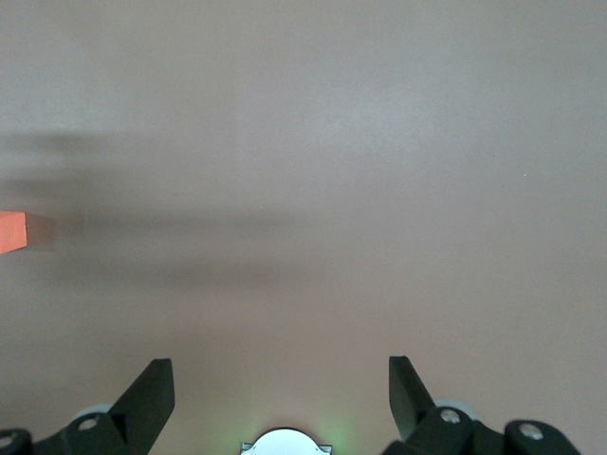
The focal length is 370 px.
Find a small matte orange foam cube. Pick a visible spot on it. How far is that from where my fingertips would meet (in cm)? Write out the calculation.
Where the fingertips would meet: pixel (281, 362), depth ≈ 16.4 cm
Small matte orange foam cube: pixel (13, 234), depth ≈ 64.6 cm
Forward = object depth - fingertip depth = 64.6 - 16.4 = 48.2 cm
Right of the fingertips ≈ -50.9 cm
Down from the fingertips ≈ -5.0 cm
Distance = √(forward² + right² + down²) = √(48.2² + (-50.9)² + (-5.0)²) = 70.3 cm
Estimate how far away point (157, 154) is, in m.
0.64
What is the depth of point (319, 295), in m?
0.69
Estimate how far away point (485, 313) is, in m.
0.69
